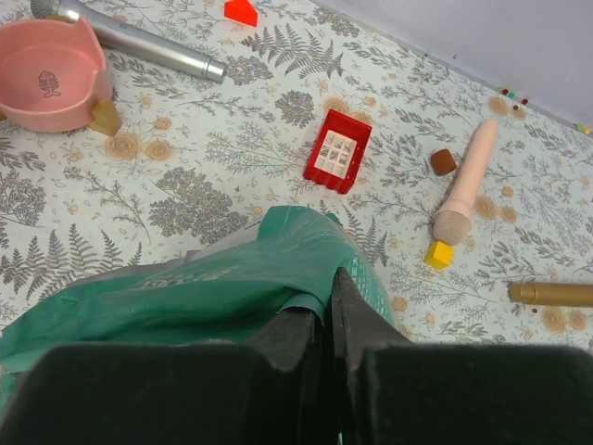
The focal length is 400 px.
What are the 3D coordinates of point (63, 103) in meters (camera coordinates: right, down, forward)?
(-0.265, -0.136, 0.481)

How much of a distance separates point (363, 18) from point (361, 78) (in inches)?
4.93

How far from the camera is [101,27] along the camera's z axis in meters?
0.518

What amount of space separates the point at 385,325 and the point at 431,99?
61.5 centimetres

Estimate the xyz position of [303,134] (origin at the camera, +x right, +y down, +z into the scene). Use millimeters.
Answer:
(11, -121, 558)

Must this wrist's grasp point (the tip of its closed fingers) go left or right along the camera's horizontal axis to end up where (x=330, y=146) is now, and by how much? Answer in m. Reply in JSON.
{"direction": "right", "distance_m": 0.035}

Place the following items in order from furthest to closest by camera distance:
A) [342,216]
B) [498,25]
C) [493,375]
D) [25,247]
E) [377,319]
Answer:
[498,25] → [342,216] → [25,247] → [377,319] → [493,375]

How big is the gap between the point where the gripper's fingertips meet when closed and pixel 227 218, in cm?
36.0

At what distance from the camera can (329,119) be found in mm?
546

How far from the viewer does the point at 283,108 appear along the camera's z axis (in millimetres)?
567

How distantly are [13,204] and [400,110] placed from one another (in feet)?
1.679

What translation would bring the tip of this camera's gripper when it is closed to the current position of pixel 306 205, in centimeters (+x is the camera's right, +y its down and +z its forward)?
(0.1, -4.2, 37.2)

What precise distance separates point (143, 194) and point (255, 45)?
279 millimetres

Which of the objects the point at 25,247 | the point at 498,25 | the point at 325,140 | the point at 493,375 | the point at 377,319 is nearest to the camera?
the point at 493,375

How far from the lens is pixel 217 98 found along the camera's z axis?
55.2 cm

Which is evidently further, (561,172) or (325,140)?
(561,172)

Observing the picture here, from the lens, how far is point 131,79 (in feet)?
1.768

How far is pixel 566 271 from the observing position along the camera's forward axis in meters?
0.558

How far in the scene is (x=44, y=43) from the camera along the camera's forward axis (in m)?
0.495

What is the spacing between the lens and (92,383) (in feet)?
0.111

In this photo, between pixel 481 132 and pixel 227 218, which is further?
pixel 481 132

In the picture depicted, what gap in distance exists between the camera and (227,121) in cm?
54.2

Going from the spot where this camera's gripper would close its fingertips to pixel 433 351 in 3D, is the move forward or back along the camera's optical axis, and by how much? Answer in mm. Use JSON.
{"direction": "back", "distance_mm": 116}

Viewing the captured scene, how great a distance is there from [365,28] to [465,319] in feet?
1.591

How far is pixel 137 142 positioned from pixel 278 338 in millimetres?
482

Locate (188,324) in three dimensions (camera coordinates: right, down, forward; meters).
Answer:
(-0.038, 0.036, 0.146)
